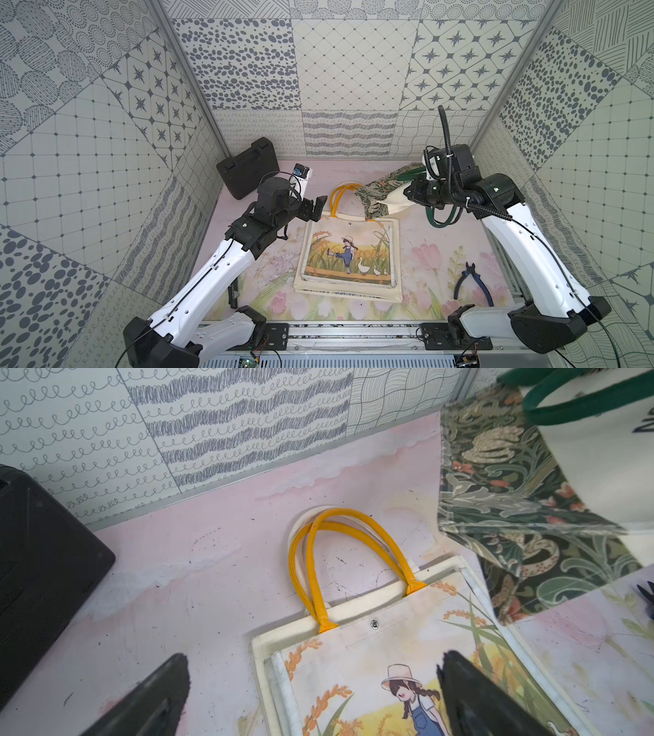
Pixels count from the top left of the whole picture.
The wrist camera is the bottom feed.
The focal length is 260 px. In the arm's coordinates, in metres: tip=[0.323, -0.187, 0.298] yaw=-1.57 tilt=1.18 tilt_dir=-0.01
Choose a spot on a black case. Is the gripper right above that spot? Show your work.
Black case: at (13, 577)
Going straight down, the gripper lands at: (313, 727)
Offset right in the image: about -0.339 m
Offset up in the image: about 0.123 m
Image right, in the arm's axes = (cos(yaw), sin(yaw)) = (cos(-1.57), sin(-1.57)) = (0.001, -1.000)
Image up, in the arm's axes = (-sin(yaw), cos(yaw)) = (1.000, 0.001)
Move = offset right * image right + offset up * image up = -0.339 * (0.001, -1.000) + 0.123 * (1.000, 0.001) = (0.123, 0.339) m
Target = tip + move = (0.323, -0.187) + (0.123, 0.339) = (0.446, 0.152) m
Distance to move = sqrt(0.123^2 + 0.339^2) = 0.361 m
Lined up (within 0.02 m)? 0.361 >= 0.02, so no
